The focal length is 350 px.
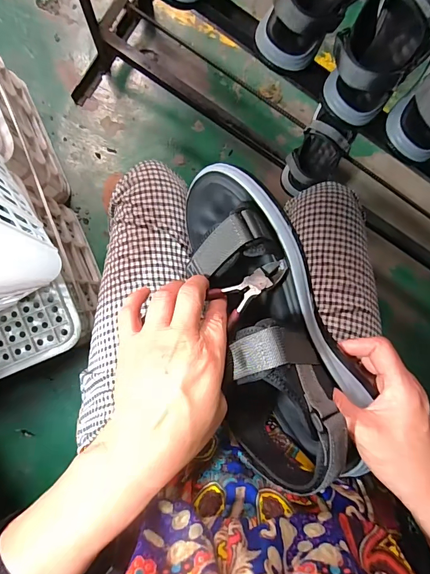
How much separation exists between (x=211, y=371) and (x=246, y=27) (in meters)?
0.538

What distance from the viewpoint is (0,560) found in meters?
0.220

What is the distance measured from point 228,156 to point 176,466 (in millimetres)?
849

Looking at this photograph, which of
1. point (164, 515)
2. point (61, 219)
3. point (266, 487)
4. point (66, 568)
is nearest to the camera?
point (66, 568)

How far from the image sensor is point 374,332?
43.3 cm

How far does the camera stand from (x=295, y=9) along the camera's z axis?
45.9 cm

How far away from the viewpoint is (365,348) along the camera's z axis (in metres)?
0.300

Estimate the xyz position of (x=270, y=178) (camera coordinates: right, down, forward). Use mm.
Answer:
(141, -280, 917)

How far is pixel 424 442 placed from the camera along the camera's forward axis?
0.862 feet

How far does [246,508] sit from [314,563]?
0.067 meters

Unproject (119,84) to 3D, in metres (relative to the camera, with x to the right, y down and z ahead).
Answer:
(-0.251, -0.531, 0.918)

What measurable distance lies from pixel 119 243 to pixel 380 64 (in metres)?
0.467

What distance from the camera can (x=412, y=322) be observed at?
1.008 m

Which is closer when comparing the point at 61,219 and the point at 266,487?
the point at 266,487

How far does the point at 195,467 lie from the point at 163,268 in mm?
214

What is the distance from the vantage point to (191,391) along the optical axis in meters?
0.235

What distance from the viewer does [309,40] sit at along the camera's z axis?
50.8cm

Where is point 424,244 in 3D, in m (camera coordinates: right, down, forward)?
(0.580, -0.117, 1.000)

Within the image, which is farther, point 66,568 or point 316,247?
point 316,247

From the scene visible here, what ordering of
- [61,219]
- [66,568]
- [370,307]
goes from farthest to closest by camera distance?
1. [61,219]
2. [370,307]
3. [66,568]

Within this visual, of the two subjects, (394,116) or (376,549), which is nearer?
(376,549)

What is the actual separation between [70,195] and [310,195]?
65.4 centimetres

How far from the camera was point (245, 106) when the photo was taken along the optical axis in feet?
3.173
